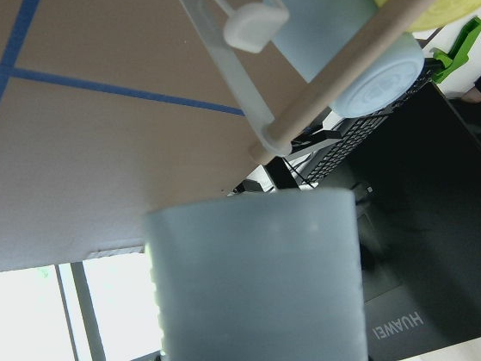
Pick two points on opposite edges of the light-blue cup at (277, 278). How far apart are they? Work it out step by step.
Actual span: about 5.8 cm
Endpoints: (154, 289), (360, 272)
Apparent span = sqrt((360 - 154)^2 + (289 - 272)^2) = 207 px
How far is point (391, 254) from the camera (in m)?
0.62
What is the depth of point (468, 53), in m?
0.84
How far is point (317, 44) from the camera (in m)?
0.23
